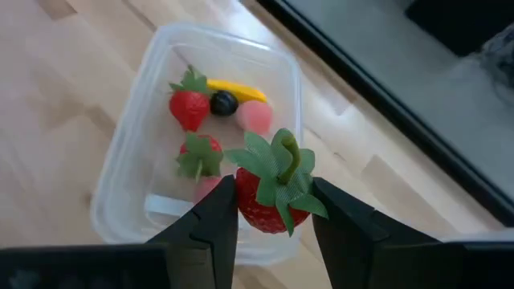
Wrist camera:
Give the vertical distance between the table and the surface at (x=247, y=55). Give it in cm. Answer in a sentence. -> It's 4.1cm up.
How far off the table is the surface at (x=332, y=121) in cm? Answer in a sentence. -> It's 0.0cm up.
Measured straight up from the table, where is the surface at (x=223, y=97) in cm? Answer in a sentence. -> Its height is 2.3cm.
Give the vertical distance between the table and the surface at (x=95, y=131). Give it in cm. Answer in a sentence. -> Its height is 0.0cm.
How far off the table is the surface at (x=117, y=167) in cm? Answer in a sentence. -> It's 5.2cm up.
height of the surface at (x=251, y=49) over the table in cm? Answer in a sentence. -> It's 4.8cm up.
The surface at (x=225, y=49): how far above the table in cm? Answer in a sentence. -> It's 4.1cm up.
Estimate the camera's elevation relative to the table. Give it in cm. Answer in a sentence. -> The camera is at 20.9cm.
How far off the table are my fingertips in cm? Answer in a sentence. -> The tips are 11.0cm up.
